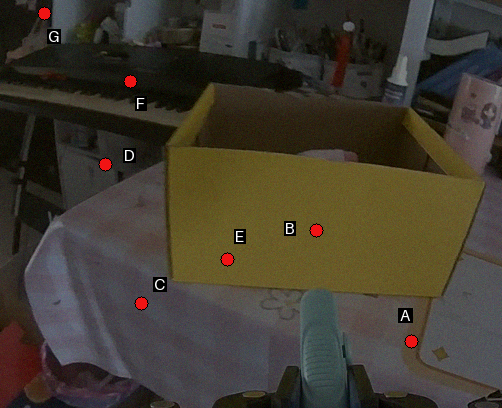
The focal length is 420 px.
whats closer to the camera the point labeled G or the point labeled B The point labeled B
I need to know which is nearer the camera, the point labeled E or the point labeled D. The point labeled E
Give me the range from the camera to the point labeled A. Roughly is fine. Around 29 cm
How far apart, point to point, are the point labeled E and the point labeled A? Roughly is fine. Around 16 cm
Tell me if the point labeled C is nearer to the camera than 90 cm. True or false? True
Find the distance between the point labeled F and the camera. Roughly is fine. Around 86 cm
